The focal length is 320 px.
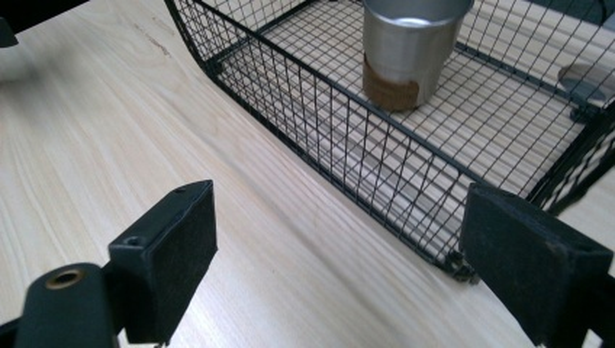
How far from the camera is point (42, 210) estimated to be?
0.268m

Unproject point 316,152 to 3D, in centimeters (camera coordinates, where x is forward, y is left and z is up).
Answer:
(27.1, -0.9, 1.8)

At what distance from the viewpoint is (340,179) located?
25.4 cm

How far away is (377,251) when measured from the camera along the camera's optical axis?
223 mm

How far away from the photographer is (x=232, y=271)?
22.6 cm

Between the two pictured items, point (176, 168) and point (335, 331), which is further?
point (176, 168)

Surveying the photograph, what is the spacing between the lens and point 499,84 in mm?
292

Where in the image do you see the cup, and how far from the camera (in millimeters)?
[411, 50], 222 millimeters

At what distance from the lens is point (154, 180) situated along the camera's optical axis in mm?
274

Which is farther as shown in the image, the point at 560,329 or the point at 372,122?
the point at 372,122

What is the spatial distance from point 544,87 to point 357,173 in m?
0.194

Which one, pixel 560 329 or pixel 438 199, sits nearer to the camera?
pixel 560 329

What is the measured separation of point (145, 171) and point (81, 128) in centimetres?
10.1

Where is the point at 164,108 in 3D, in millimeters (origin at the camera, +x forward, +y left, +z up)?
(321, 145, 67)

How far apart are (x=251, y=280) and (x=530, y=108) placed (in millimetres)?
276

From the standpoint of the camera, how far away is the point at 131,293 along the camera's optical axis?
0.063m

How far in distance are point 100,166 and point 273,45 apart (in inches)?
8.22

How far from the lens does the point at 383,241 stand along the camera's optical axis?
0.227m

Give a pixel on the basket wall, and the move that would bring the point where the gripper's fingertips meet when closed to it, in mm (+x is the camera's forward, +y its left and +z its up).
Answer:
(327, 131), offset (171, -9, 45)
